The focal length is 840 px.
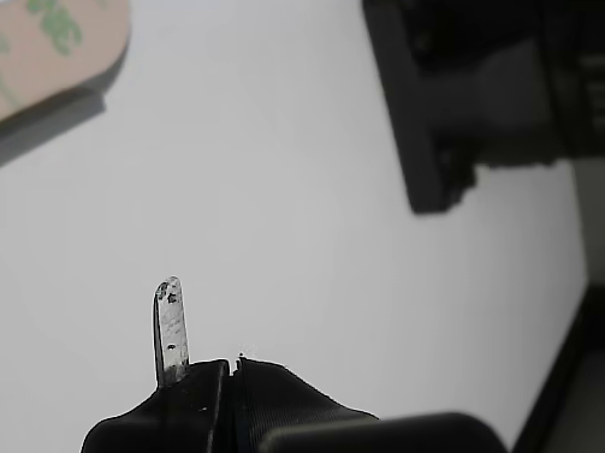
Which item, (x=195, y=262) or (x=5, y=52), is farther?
(x=195, y=262)

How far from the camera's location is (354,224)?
45.3 centimetres

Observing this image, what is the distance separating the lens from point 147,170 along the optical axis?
31.8 centimetres

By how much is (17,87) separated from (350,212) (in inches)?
10.24

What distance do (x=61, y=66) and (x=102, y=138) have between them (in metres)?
0.072

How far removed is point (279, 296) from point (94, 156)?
129 millimetres

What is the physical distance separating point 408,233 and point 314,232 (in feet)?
0.371

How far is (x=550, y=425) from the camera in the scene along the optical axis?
80.6 centimetres

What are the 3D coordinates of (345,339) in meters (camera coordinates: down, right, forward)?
(0.060, 0.023, 0.442)

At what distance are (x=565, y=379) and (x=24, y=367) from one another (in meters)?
0.711

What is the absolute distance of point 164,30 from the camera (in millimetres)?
327

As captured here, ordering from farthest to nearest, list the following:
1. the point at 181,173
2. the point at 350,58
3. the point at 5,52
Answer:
1. the point at 350,58
2. the point at 181,173
3. the point at 5,52

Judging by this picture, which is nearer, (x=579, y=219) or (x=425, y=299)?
(x=425, y=299)

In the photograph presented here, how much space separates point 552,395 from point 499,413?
0.174 meters

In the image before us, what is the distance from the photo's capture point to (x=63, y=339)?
0.912 feet

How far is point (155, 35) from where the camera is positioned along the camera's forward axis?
0.323 m

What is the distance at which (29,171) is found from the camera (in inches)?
10.57

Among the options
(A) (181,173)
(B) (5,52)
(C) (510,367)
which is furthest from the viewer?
(C) (510,367)

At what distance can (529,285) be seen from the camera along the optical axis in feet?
2.412

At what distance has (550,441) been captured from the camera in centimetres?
78.7

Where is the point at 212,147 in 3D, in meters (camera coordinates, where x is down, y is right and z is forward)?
(-0.034, -0.038, 0.351)

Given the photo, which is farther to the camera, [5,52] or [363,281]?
[363,281]

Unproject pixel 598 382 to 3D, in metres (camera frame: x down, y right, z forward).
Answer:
(0.172, 0.325, 0.846)
